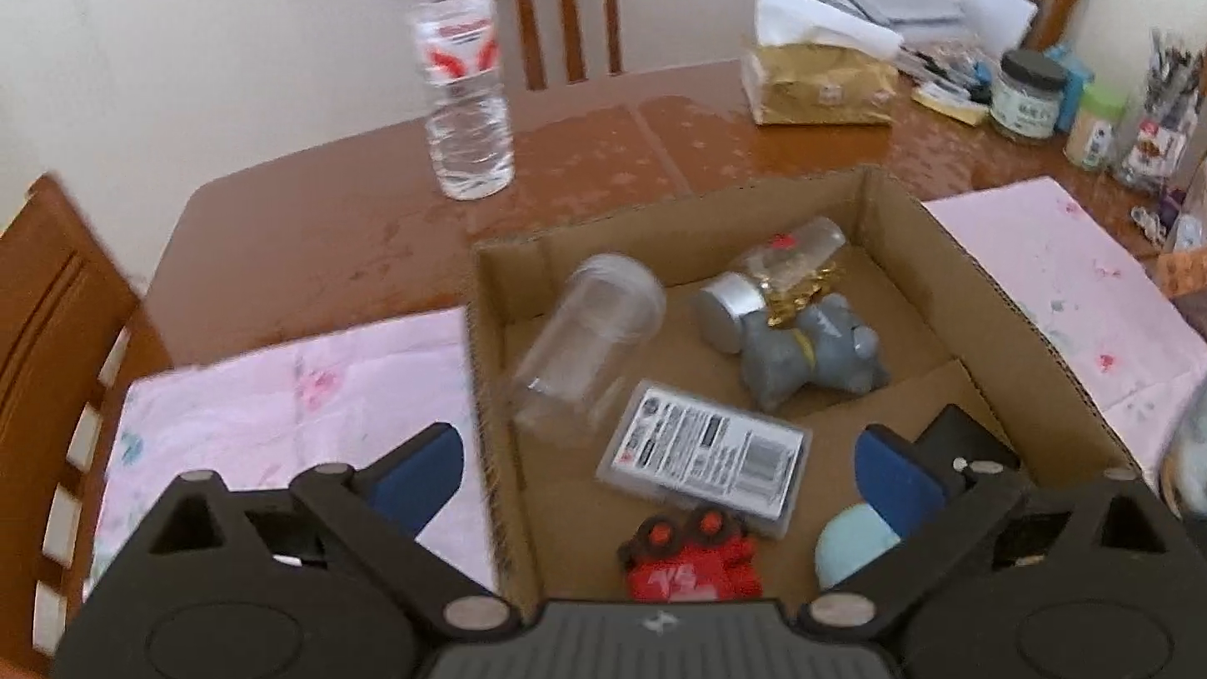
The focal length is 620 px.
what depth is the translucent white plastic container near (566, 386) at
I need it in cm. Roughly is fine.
About 26 cm from the camera.
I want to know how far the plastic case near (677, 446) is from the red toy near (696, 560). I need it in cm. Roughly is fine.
Best guess: 6 cm.
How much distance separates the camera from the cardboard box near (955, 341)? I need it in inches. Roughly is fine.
Depth: 12 in.
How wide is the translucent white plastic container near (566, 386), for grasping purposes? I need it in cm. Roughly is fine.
4 cm or so.
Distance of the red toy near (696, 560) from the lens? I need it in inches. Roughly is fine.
Looks like 9 in.
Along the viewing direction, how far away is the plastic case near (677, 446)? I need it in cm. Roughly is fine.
Around 27 cm.
